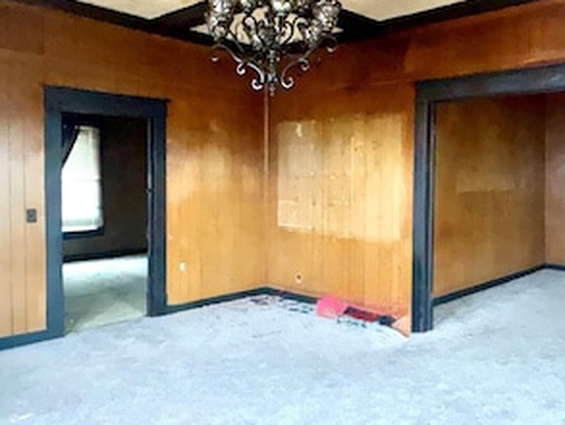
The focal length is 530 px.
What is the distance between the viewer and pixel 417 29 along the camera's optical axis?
4.52m

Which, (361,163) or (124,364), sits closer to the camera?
(124,364)

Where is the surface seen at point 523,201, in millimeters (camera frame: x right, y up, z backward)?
(3379, 146, -6893)

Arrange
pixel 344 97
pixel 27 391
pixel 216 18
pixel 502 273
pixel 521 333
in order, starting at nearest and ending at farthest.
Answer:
1. pixel 216 18
2. pixel 27 391
3. pixel 521 333
4. pixel 344 97
5. pixel 502 273

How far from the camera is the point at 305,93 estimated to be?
574 cm

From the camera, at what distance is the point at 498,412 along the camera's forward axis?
118 inches

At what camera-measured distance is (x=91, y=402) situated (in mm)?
3480

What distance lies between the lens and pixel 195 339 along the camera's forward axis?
4705 mm

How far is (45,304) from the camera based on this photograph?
4851 millimetres

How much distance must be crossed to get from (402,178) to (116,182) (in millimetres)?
6749

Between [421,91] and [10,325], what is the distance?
3.92 metres

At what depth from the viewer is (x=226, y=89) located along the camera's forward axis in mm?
5897

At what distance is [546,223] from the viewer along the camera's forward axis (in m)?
7.40

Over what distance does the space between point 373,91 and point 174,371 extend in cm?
302

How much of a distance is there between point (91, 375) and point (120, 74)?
2693mm

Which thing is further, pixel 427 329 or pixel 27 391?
pixel 427 329

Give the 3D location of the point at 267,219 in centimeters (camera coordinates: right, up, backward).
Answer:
(-14, -7, -631)

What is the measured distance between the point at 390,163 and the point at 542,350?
2126mm

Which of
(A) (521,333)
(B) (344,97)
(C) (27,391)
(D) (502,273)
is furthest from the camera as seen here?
(D) (502,273)

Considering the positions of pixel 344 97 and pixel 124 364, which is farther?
pixel 344 97

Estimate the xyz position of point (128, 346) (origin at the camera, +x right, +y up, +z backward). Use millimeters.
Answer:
(-1204, -1081, -4568)

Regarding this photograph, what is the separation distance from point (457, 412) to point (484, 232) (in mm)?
3612

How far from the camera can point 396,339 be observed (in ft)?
14.7
